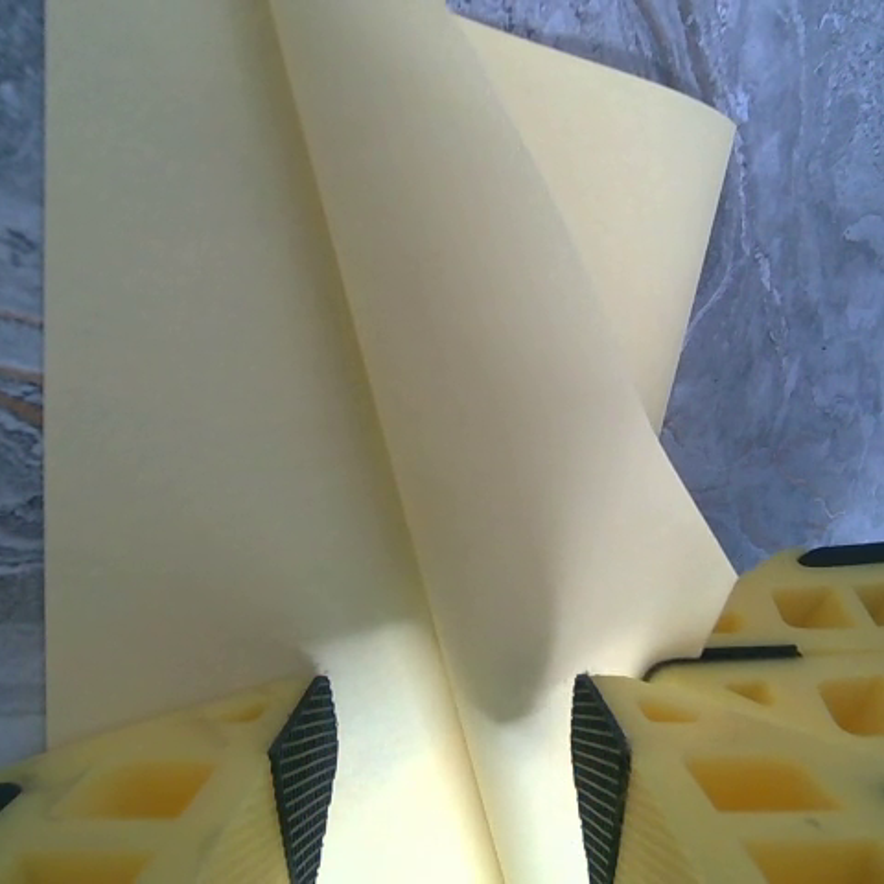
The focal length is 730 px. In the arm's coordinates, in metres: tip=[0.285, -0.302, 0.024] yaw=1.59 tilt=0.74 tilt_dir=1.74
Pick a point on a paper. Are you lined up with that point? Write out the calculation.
Paper: at (212, 369)
Where the gripper would land if lowered straight down: (395, 673)
Gap right in the image ≈ -0.022 m
Gap up in the image ≈ 0.047 m
Image right, in the arm's axes = (cos(yaw), sin(yaw)) = (cos(1.59), sin(1.59)) = (-0.019, 1.000)
Image up, in the arm's axes = (-sin(yaw), cos(yaw)) = (-1.000, -0.019)
Move = gap right × image right + gap up × image up = -0.022 × (-0.019, 1.000) + 0.047 × (-1.000, -0.019) = (-0.047, -0.023) m
Goal = tip + move = (0.285, -0.302) + (-0.047, -0.023) = (0.238, -0.325) m
Distance to move = √((-0.047)² + (-0.023)²) = 0.052 m
Lined up (within 0.02 m)? 0.052 ≥ 0.02, so no
